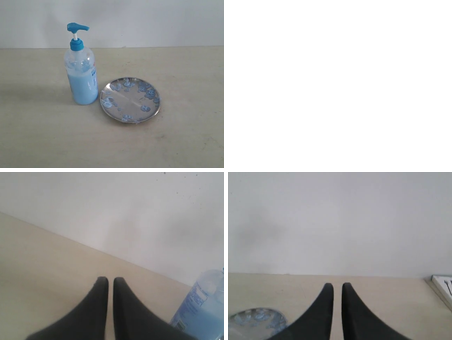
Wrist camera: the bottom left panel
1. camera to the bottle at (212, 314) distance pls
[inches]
Approximately 13.6 in
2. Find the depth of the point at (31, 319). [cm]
Approximately 36.3 cm
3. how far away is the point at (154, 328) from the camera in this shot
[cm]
Approximately 6.6 cm
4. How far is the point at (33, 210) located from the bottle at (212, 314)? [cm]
Approximately 61.3 cm
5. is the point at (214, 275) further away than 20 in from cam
No
